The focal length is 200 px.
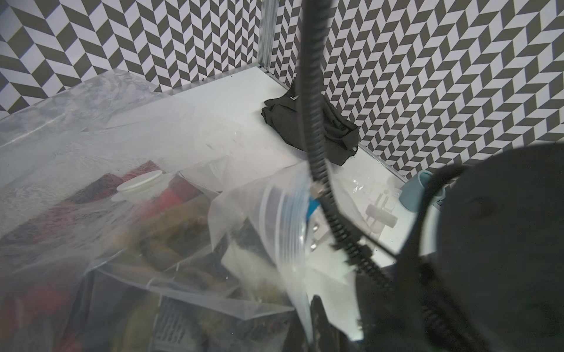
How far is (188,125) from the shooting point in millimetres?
427

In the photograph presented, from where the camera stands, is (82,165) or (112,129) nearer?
(82,165)

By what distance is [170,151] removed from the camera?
0.379m

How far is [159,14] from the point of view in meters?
0.368

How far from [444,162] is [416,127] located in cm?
12.0

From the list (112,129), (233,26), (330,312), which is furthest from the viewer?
(233,26)

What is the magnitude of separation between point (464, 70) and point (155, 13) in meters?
0.619

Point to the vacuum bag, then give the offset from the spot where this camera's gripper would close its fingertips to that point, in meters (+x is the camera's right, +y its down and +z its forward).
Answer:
(91, 137), offset (-0.345, -0.124, 0.246)

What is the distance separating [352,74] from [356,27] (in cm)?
9.9

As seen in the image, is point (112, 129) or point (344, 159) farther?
point (344, 159)

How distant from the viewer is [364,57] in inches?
19.50

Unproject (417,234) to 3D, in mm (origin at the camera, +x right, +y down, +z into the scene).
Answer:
(47, 18, 73)

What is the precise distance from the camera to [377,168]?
20.93 inches

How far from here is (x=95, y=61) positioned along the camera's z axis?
34.1 cm

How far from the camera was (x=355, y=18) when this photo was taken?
1.502 feet

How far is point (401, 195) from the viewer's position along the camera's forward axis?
49.2 cm

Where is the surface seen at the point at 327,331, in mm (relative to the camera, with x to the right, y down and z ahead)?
(13, 48, 68)

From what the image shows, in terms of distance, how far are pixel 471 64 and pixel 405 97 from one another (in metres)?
0.127
